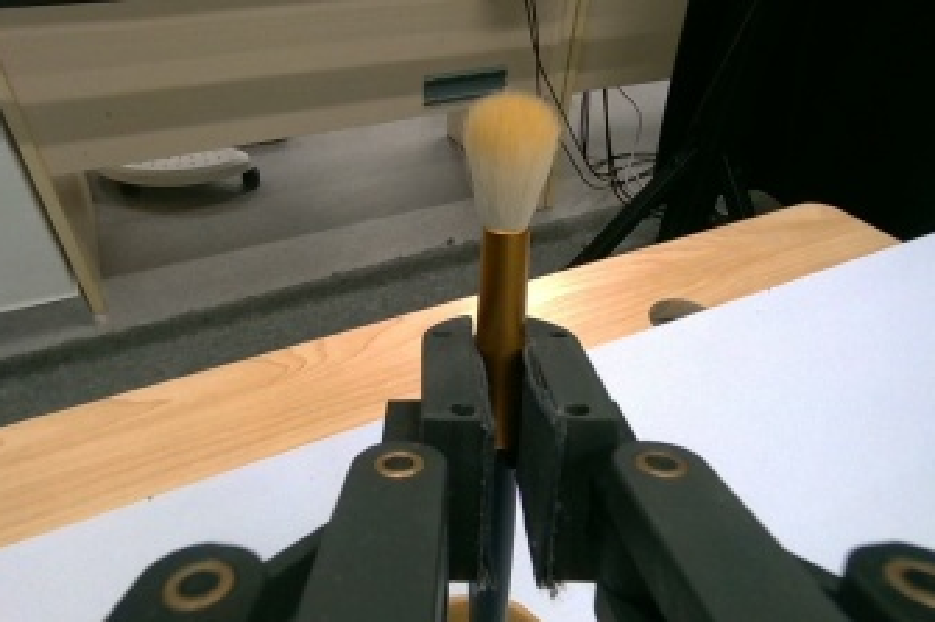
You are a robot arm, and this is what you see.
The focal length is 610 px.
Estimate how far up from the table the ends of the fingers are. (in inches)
The drop is 6 in.
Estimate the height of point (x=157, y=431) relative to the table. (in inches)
Its height is 0 in.
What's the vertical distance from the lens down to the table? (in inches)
It's 9 in up.
